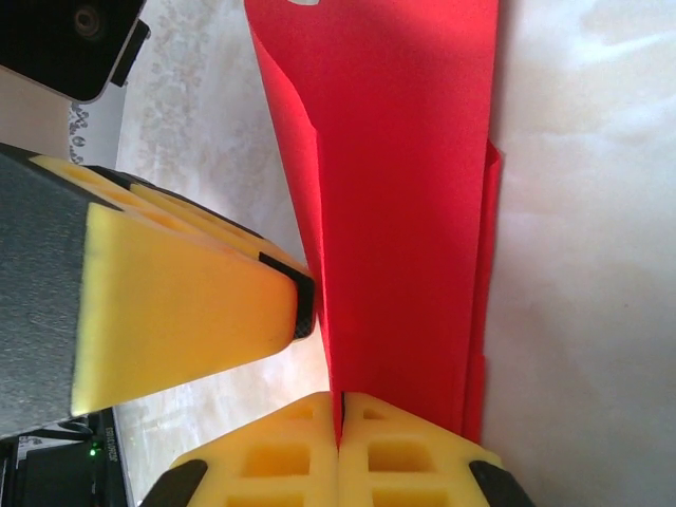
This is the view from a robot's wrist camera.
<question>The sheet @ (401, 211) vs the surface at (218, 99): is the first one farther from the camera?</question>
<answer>No.</answer>
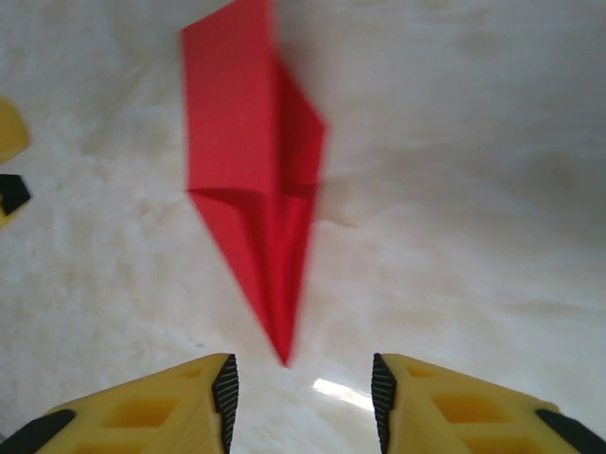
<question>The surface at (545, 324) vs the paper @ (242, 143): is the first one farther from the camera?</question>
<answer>No.</answer>
